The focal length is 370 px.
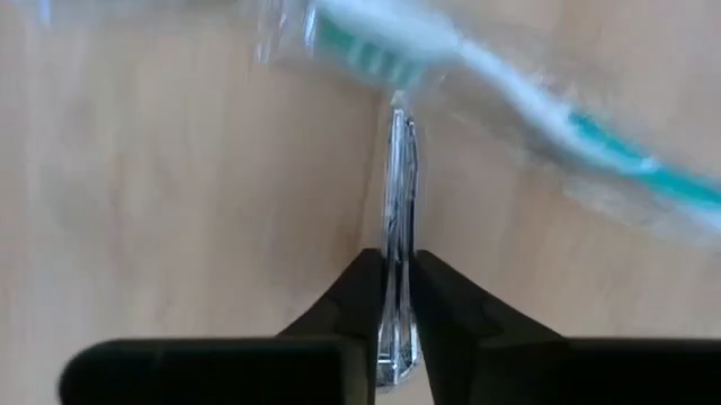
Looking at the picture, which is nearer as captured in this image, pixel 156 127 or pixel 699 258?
pixel 156 127

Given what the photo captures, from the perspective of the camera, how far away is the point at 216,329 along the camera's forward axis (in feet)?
0.367

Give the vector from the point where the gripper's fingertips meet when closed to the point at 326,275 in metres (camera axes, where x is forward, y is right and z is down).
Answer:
(0.003, -0.022, 0.002)

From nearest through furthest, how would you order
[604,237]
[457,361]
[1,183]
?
1. [457,361]
2. [1,183]
3. [604,237]

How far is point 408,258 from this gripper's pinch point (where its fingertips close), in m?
0.005

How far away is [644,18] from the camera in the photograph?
0.351 ft

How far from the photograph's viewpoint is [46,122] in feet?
0.312

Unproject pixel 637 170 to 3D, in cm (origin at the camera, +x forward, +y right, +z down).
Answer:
(10.7, 8.1, -1.1)

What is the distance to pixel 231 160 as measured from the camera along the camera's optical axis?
0.335 ft

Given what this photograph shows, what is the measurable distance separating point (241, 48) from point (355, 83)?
1.25 inches

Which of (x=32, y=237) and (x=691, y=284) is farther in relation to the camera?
(x=691, y=284)

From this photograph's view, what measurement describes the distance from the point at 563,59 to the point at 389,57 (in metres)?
0.053

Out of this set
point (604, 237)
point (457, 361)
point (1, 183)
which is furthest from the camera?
point (604, 237)

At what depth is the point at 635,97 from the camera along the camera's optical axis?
0.112 m

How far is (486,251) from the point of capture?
0.117 m

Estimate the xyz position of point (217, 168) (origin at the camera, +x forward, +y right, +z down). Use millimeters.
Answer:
(102, -41, -11)

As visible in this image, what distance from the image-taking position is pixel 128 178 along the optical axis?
0.100 meters

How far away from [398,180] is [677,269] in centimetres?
10.6

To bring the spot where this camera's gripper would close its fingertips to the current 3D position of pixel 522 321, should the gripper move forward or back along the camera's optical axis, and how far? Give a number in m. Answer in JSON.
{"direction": "back", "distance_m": 0.046}

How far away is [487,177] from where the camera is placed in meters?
0.112

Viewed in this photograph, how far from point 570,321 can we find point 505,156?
6.4 cm

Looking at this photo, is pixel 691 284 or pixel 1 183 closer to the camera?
pixel 1 183

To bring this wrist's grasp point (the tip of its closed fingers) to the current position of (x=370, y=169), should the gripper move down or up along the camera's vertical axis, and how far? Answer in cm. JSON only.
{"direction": "up", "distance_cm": 3.0}

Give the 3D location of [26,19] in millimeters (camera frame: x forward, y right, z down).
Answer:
(90, -84, -46)

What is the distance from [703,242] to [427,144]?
0.346ft

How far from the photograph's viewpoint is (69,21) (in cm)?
9.1
